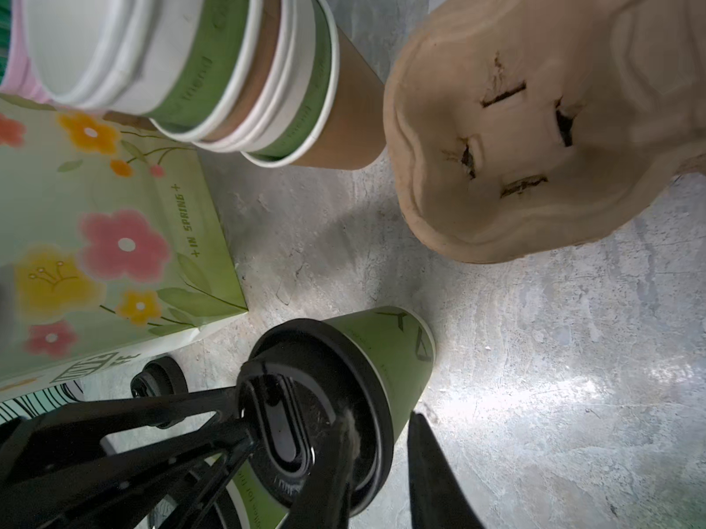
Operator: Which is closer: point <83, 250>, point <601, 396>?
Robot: Point <601, 396>
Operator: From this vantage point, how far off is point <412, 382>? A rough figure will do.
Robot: Approximately 0.17m
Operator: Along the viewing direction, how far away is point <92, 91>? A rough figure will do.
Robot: Approximately 0.10m
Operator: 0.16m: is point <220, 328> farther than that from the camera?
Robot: Yes
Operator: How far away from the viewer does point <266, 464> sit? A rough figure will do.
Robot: Approximately 0.15m
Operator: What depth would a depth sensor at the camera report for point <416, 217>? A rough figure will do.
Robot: Approximately 0.14m
